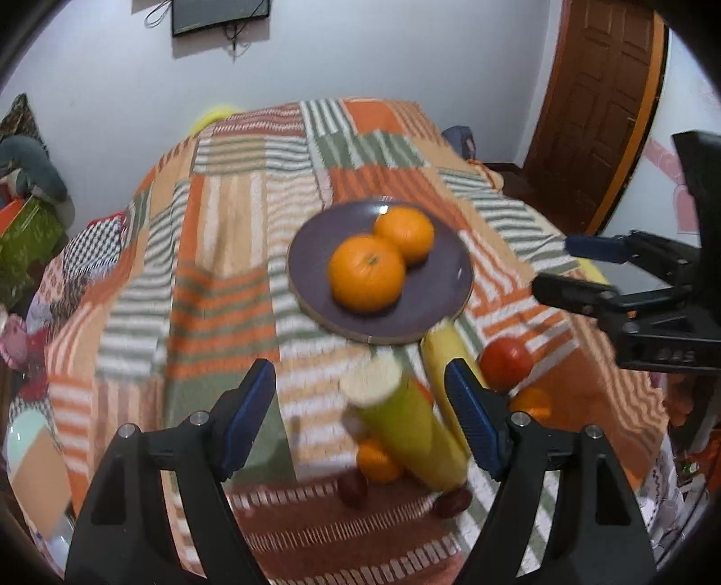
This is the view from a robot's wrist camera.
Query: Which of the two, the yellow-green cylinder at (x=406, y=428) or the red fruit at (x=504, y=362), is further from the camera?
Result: the red fruit
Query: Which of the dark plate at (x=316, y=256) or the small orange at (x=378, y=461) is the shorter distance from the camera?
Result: the small orange
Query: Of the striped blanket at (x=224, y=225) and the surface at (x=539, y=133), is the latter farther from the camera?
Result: yes
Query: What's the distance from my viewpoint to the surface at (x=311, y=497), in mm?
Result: about 146 mm
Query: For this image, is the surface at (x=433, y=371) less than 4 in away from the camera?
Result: no
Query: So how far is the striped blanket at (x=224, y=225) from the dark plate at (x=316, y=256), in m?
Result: about 0.136 m
